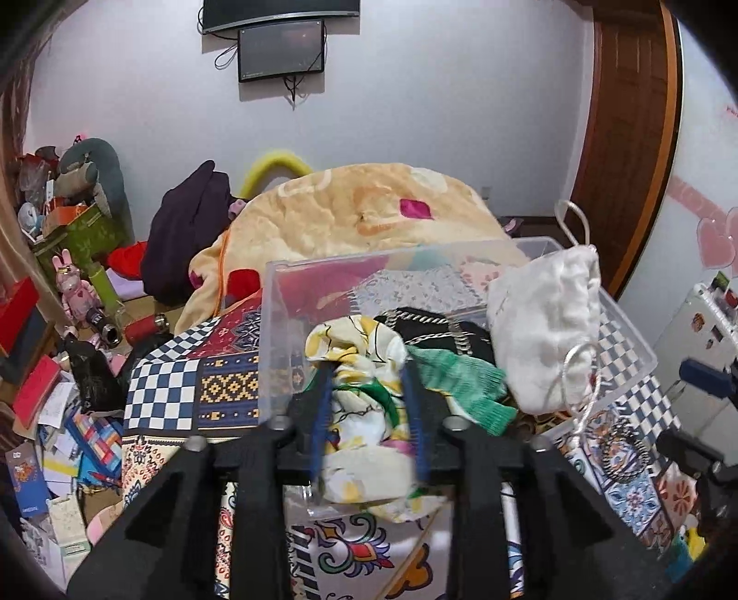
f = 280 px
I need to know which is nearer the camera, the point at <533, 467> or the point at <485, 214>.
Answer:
The point at <533, 467>.
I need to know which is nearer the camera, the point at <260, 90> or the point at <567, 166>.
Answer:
The point at <260, 90>.
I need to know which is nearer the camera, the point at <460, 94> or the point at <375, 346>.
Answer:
The point at <375, 346>.
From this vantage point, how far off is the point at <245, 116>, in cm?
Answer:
Approximately 108 cm.
